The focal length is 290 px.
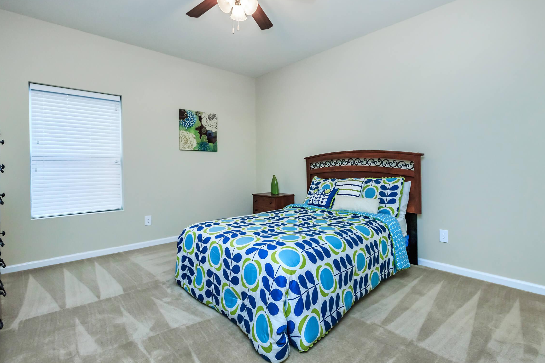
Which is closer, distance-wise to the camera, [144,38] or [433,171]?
[433,171]

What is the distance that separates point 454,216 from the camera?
2701 mm

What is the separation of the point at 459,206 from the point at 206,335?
2.44 meters

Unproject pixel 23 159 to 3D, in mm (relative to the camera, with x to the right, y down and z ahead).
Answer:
(-2495, -222, 2927)

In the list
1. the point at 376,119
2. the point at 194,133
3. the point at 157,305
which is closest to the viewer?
the point at 157,305

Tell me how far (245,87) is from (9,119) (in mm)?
3005

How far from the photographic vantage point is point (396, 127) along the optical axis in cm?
309

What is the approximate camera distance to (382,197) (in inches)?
113

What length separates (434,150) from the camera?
9.19 feet

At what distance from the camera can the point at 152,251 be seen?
3540 mm

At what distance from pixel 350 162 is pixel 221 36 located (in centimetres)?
210

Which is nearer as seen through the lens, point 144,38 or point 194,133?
point 144,38

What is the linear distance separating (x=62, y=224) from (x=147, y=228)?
2.96ft

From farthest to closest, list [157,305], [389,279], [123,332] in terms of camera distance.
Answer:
[389,279] > [157,305] > [123,332]

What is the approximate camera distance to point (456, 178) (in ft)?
8.75

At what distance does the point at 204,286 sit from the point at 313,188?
5.99 feet

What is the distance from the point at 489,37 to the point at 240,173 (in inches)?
137

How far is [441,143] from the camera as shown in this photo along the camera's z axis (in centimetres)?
275

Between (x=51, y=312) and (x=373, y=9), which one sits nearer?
(x=51, y=312)

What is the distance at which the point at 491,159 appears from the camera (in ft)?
8.05

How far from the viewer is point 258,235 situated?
198 cm

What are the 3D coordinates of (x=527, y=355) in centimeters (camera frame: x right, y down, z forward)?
(136, 93, 151)

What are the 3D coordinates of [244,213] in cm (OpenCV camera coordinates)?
(-47, 53, 480)
